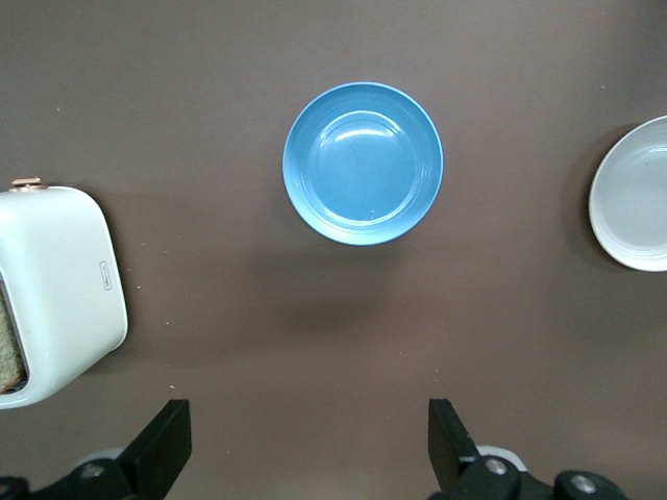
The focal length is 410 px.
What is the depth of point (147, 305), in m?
0.57
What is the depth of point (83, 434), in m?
0.62
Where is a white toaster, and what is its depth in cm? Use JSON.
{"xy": [58, 270], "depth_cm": 43.5}
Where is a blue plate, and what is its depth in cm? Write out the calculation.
Location: (365, 160)
Opposite edges: (363, 82), (363, 244)
Size in pixels = 244 - 82 = 162 px
Physical size: about 19.7 cm
Distance = focal length * physical size / size in pixels = 410 * 19.7 / 162 = 49.9 cm
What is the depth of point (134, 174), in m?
0.53
